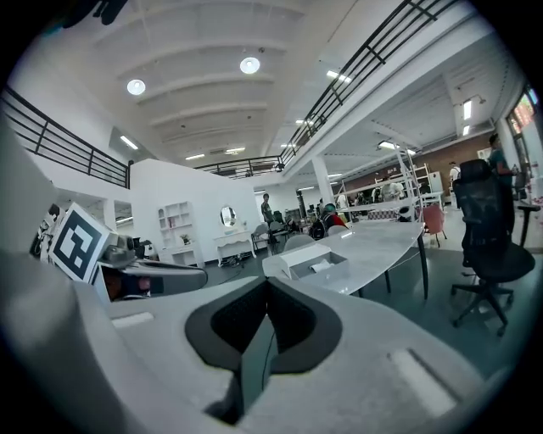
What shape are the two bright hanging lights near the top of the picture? They look round.
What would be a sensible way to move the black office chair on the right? Hold it by the backrest and roll it slowly on its wheeled base, keeping clear of the table.
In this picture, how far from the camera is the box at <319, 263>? Looking through the camera, the box at <319, 263> is about 59 centimeters away.
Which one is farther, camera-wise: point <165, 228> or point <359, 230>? Of point <165, 228> and point <359, 230>, the more distant from the viewpoint is point <165, 228>.
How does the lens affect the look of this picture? Wide fisheye distortion with dark corners
